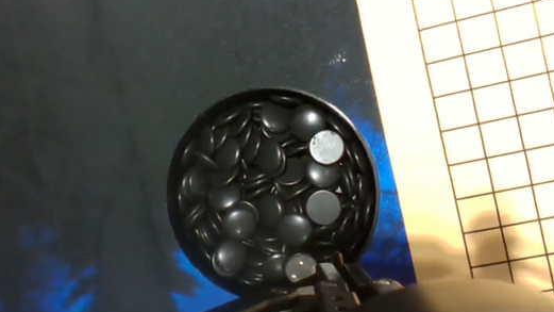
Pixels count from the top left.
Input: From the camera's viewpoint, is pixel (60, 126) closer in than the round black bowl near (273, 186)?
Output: No
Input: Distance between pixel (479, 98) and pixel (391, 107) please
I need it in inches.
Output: Approx. 2.1 in
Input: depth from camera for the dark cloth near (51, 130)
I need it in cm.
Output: Approx. 35.9 cm
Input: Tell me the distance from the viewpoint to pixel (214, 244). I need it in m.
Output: Approx. 0.302 m
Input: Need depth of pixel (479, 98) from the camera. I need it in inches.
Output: Approx. 12.5 in
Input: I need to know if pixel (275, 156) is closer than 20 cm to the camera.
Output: No
